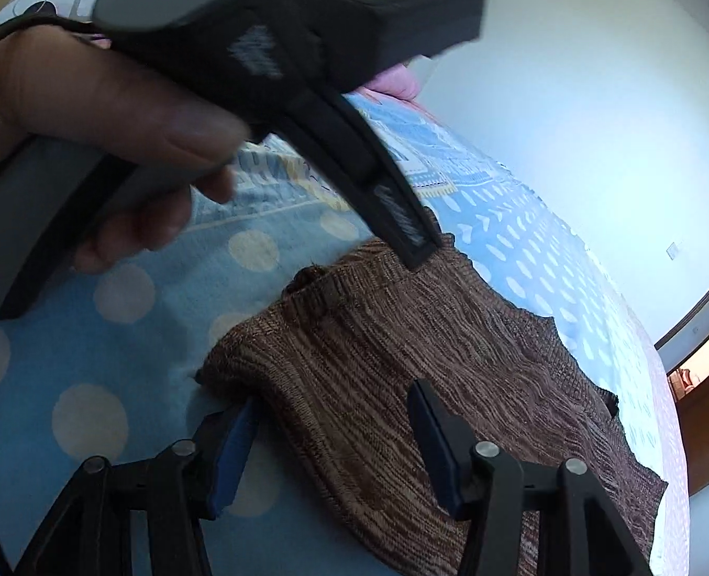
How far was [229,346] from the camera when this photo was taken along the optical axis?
113 millimetres

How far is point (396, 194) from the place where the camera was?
4.03 inches

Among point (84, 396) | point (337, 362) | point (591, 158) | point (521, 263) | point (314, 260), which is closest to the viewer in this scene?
point (84, 396)

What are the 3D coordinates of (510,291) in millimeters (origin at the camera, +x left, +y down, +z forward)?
(-165, 3, 312)

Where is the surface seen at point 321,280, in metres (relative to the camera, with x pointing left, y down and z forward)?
(0.017, -0.004, 0.164)

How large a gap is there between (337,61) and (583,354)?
1.271 feet

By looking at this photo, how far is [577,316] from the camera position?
0.38 meters

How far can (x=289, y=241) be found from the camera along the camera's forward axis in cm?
19.0

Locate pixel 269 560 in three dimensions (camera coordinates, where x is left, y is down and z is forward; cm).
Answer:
(2.7, 9.2, 7.7)

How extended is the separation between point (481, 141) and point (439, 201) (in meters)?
1.84

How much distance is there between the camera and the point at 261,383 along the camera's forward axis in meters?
0.11

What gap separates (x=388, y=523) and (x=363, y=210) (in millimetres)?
117

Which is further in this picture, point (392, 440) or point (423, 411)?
point (392, 440)

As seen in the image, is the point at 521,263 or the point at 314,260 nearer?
the point at 314,260

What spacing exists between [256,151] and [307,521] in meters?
0.25

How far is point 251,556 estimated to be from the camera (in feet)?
0.25

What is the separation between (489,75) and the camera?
1624mm

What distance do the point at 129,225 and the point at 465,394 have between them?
184mm

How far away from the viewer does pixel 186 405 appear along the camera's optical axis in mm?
101

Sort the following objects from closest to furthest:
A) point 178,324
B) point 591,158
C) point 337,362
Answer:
point 178,324 < point 337,362 < point 591,158

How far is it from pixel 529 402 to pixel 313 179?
0.24m

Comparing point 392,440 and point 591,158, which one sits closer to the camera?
point 392,440

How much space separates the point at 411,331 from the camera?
182 mm
